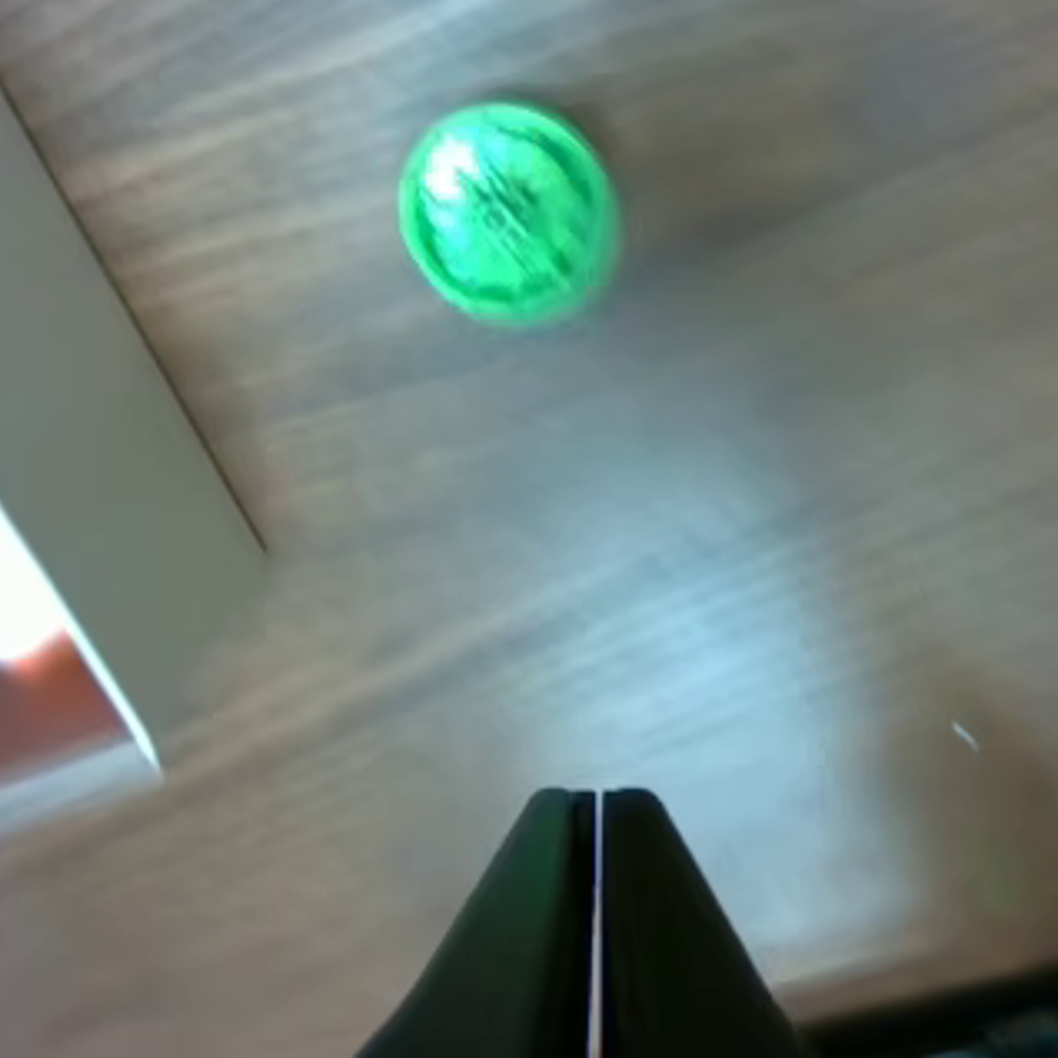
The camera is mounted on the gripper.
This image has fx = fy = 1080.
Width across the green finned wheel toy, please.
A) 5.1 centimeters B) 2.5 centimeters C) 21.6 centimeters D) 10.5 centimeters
A) 5.1 centimeters
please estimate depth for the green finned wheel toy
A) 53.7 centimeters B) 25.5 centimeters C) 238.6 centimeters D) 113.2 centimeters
B) 25.5 centimeters
